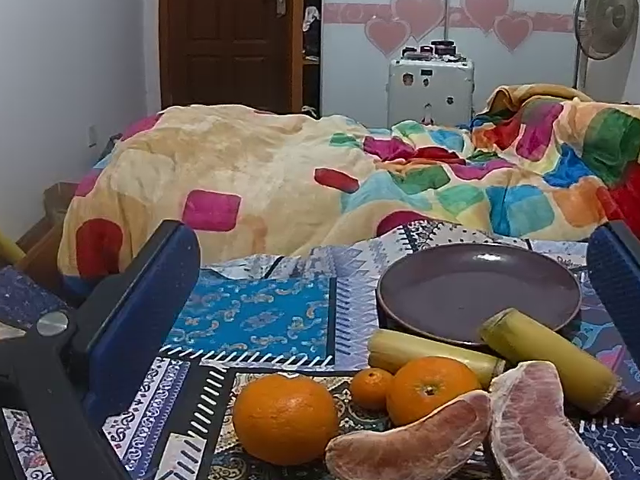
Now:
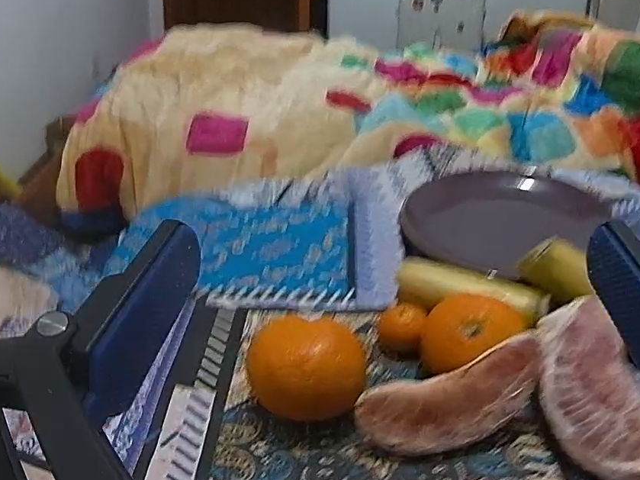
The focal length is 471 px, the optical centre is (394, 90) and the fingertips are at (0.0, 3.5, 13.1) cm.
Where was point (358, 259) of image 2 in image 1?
[337, 328]
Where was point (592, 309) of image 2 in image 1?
[536, 370]
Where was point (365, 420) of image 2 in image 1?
[333, 463]
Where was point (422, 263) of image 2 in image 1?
[392, 333]
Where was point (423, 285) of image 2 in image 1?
[392, 351]
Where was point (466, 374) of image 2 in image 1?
[422, 426]
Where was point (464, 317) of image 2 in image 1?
[423, 378]
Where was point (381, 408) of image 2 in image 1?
[346, 453]
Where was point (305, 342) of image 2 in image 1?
[284, 396]
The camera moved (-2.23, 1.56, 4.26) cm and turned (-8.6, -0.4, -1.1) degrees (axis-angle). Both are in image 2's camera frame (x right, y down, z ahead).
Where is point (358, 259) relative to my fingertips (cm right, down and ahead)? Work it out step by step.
In image 1: (337, 328)
Lens distortion: too large to triangulate
Depth by eye ≈ 36.9 cm
Right of the camera ≈ -3.0 cm
Down from the camera ≈ 13.9 cm
From the fingertips = (right, down, depth) − fingertips = (-3.0, 13.9, 36.9) − (0.0, 3.5, 13.1) = (-3.0, 10.4, 23.8) cm
Would closing now pinch that exact spot? no
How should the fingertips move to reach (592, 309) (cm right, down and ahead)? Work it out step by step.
In image 1: (536, 370)
Lens distortion: too large to triangulate
Depth by eye ≈ 21.6 cm
Right of the camera ≈ 10.6 cm
Down from the camera ≈ 11.7 cm
From the fingertips = (right, down, depth) − fingertips = (10.6, 11.7, 21.6) − (0.0, 3.5, 13.1) = (10.6, 8.2, 8.5) cm
Would closing now pinch that exact spot? no
